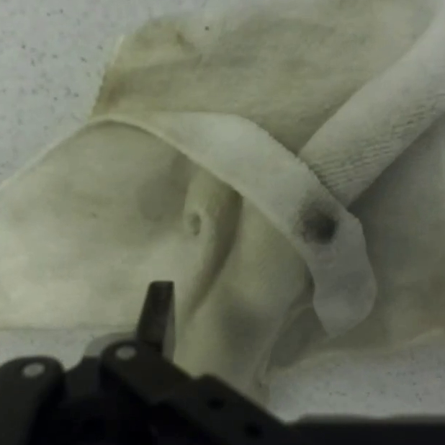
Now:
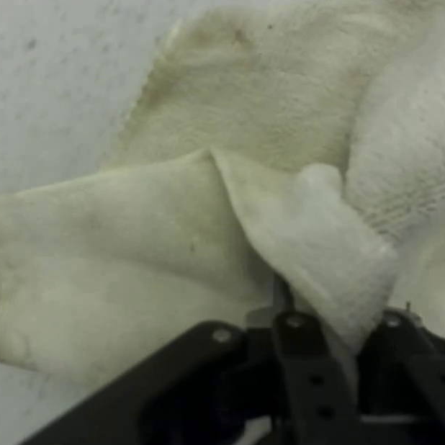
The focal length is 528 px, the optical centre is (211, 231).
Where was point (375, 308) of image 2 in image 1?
on the gripper
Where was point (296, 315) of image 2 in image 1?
on the gripper
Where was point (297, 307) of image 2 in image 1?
on the gripper
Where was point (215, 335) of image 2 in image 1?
on the gripper
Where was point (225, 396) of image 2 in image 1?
on the gripper
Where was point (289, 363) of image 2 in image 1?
on the gripper
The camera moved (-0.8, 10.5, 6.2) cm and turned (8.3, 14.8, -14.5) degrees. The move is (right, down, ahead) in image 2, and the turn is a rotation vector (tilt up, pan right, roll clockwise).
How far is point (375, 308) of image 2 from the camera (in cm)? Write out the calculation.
In image 1: it moves with the camera, so can't triangulate
Depth ≈ 13.3 cm
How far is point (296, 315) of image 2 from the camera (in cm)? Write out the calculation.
In image 1: it moves with the camera, so can't triangulate
Depth ≈ 12.9 cm
